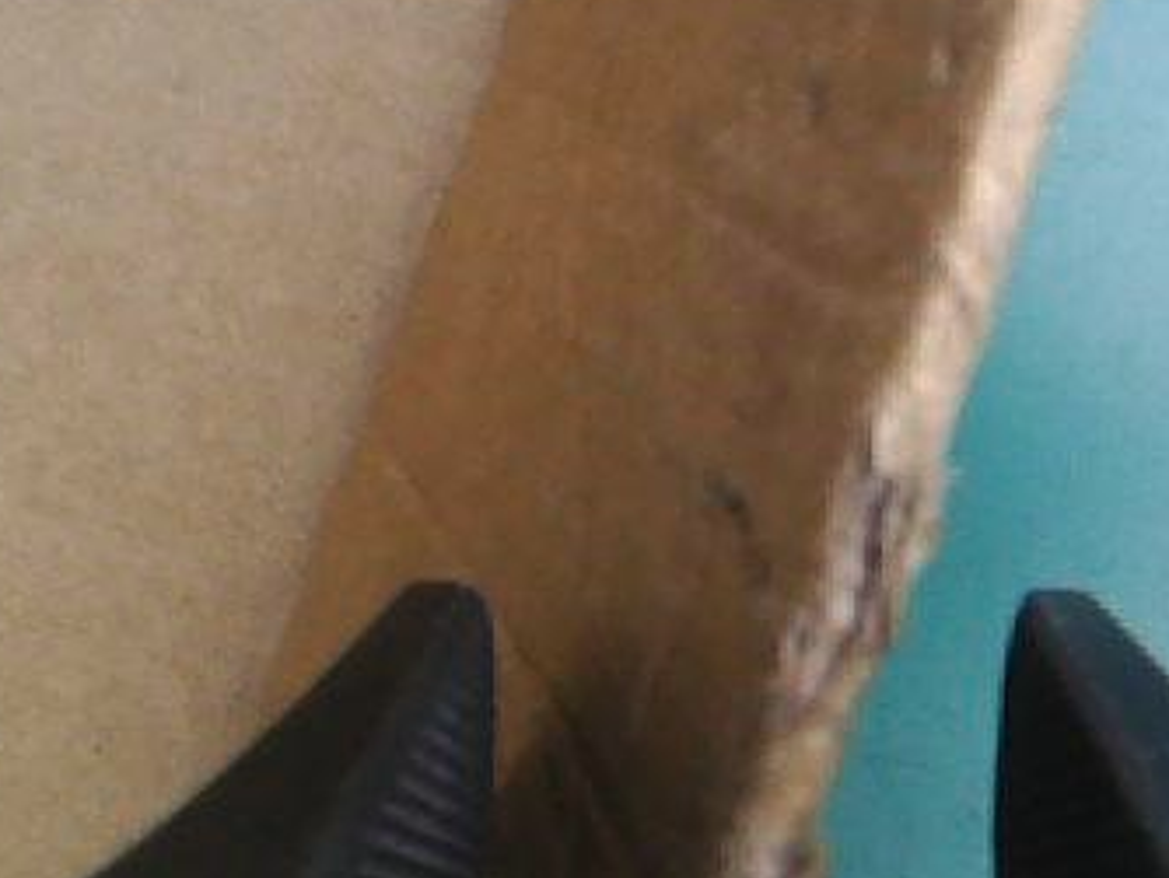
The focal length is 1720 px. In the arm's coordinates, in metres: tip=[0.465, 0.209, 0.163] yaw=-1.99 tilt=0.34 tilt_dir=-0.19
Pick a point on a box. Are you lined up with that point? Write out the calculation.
Box: at (337, 61)
Where the gripper would land: (747, 712)
Error right in the picture ≈ -0.049 m
Error up in the picture ≈ 0.051 m
Picture right, in the arm's axes = (cos(yaw), sin(yaw)) = (cos(-1.99), sin(-1.99)) = (-0.407, -0.913)
Picture up, in the arm's axes = (-sin(yaw), cos(yaw)) = (0.913, -0.407)
Move = error right · picture right + error up · picture up = -0.049 · (-0.407, -0.913) + 0.051 · (0.913, -0.407) = (0.067, 0.024) m
Goal = tip + move = (0.465, 0.209) + (0.067, 0.024) = (0.532, 0.233) m
Distance to move = √(0.067² + 0.024²) = 0.071 m
Lined up (within 0.02 m)? 0.071 ≥ 0.02, so no
